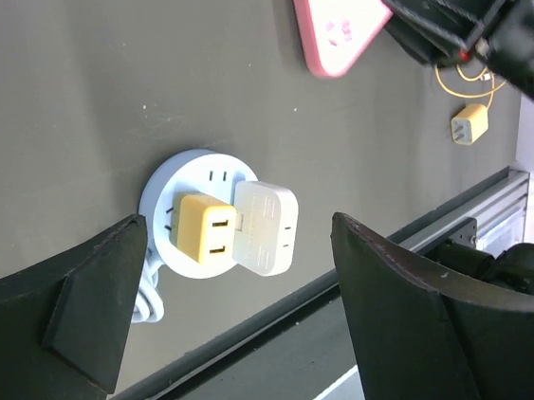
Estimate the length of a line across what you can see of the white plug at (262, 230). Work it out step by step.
True span ≈ 6.5 cm
Edges: (257, 273), (268, 184)
Span in the image = sqrt((268 - 257)^2 + (273 - 184)^2) = 90 px
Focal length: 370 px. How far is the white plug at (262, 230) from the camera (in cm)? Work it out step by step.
Distance from the camera = focal length * true span / span in the image = 370 * 6.5 / 90 = 26.7 cm
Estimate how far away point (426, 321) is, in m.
0.07
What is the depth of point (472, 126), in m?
0.50
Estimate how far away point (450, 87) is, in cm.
49.7
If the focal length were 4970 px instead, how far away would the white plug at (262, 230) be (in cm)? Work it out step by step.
Distance from the camera = focal length * true span / span in the image = 4970 * 6.5 / 90 = 358.9 cm
